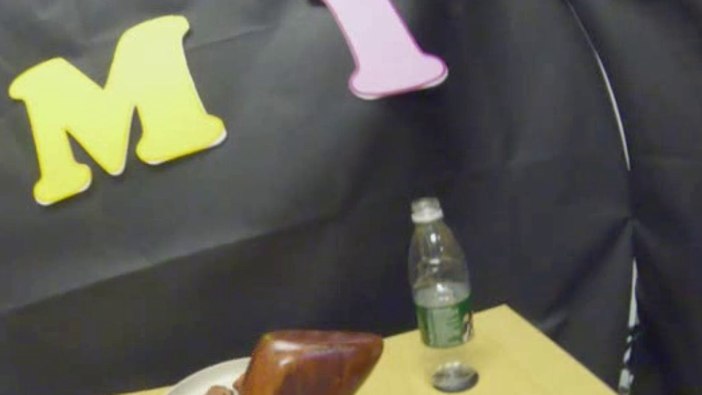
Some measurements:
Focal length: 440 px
Prompt: Estimate how far from the lens the point at (x=428, y=206) is. No need to be exact.
Response: 0.45 m

Prompt: Estimate how far from the lens the point at (x=98, y=100) is. No need to be exact.
Response: 0.66 m

Prompt: Estimate how far from the lens the point at (x=518, y=200) is. No need to be exact.
Response: 0.76 m

Prompt: Estimate how far from the lens the point at (x=142, y=171) is. No need to be exact.
Response: 0.67 m

Prompt: Estimate how far from the lens the point at (x=372, y=141) is. No need to be exact.
Response: 0.71 m

Prompt: Estimate how far from the lens the point at (x=391, y=69) is. No need to be exact.
Response: 0.71 m

Prompt: Looking at this photo, what's the depth of the point at (x=414, y=328)? No need to be exact.
Response: 0.74 m

